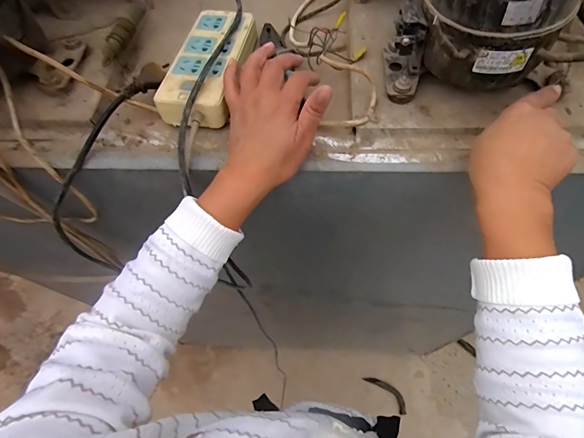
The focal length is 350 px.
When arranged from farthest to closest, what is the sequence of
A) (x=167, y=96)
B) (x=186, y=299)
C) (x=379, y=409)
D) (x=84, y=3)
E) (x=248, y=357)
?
(x=248, y=357)
(x=379, y=409)
(x=84, y=3)
(x=167, y=96)
(x=186, y=299)

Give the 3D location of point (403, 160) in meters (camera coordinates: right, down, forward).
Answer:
(0.123, -0.065, 0.377)

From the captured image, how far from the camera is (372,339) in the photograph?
1734mm

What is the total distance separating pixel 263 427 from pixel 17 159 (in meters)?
0.405

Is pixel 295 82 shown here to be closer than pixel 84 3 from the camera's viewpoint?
Yes

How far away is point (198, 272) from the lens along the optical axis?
357 millimetres

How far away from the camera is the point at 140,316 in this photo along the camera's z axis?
0.339 metres

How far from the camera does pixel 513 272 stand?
0.899ft

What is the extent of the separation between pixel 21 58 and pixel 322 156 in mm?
364

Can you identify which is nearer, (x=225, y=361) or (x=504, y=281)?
(x=504, y=281)

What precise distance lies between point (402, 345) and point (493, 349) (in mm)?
1560

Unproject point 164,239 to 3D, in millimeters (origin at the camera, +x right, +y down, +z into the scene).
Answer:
(-124, 20, 354)

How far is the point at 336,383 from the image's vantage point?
1.738 metres

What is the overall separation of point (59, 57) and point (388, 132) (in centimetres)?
42.9

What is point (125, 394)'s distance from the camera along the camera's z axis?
0.296 meters

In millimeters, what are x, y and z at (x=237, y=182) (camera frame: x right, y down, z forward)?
(-53, -36, 351)

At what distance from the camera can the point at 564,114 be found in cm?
36.8

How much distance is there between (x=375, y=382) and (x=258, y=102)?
1.579m

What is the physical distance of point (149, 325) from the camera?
344 millimetres

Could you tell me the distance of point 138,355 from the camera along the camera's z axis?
1.076 feet

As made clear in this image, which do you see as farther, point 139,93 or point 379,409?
point 379,409

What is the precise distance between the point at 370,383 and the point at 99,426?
1543 millimetres

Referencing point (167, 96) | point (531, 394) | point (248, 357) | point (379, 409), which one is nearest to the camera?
point (531, 394)
